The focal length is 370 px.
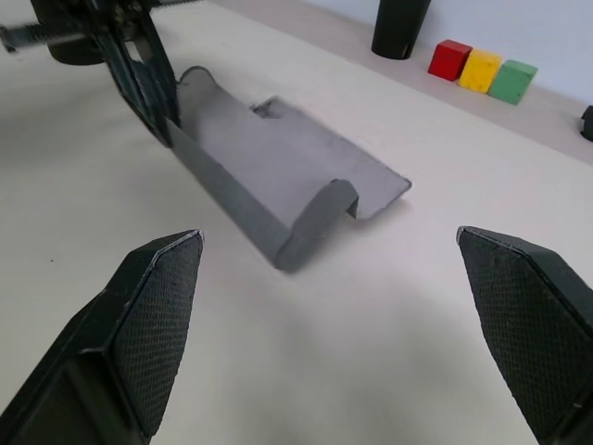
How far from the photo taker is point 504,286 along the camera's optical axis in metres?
0.08

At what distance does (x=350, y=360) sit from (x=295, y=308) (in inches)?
1.59

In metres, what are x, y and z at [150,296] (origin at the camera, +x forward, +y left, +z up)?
(0.068, 0.027, -0.014)

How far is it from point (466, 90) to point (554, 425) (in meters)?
0.52

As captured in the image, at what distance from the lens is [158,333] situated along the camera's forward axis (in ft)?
0.23

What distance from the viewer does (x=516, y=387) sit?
0.07m

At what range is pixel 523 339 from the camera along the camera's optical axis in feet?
0.23

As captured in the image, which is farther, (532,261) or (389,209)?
(389,209)

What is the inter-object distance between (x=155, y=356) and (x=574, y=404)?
7.4 centimetres

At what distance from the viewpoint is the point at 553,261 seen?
0.231 feet

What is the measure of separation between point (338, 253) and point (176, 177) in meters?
0.13

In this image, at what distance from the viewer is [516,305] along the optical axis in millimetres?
74

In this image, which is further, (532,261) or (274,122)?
(274,122)

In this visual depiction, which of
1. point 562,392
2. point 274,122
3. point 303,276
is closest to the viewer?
point 562,392

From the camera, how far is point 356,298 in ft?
0.66

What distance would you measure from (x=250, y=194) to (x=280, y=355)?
10.1 centimetres

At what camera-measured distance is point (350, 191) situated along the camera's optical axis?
0.22 metres

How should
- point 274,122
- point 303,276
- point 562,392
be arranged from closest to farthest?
point 562,392
point 303,276
point 274,122

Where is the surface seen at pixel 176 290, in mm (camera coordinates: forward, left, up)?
(82, 26, -16)

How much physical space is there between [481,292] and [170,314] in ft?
0.24

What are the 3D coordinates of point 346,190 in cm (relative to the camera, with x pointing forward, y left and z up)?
(21.6, -3.1, 1.8)

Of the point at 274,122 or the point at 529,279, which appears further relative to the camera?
the point at 274,122

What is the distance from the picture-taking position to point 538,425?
0.07m
